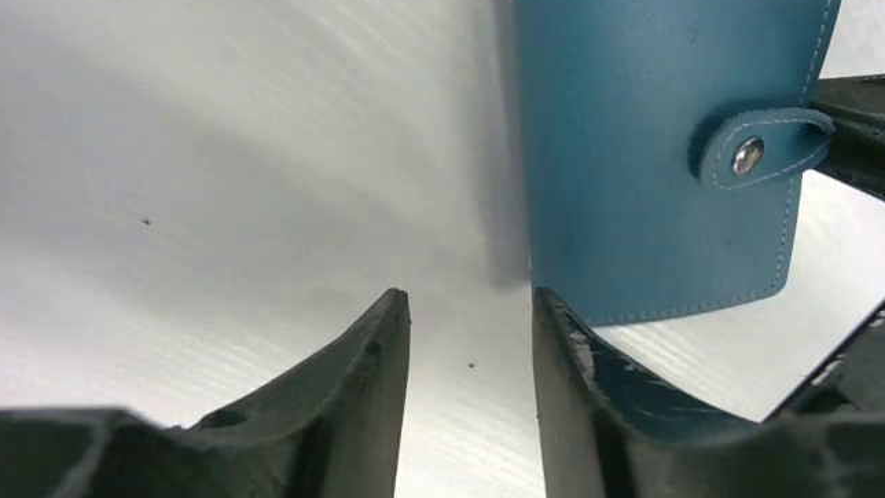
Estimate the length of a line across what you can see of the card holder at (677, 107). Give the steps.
Actual size: about 6.7 cm
Edge pixels: (523, 118), (810, 99)
Apparent size = sqrt((810 - 523)^2 + (118 - 99)^2) = 288 px
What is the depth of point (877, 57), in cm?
18.9
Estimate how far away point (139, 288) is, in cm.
14.3
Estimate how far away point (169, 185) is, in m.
0.135
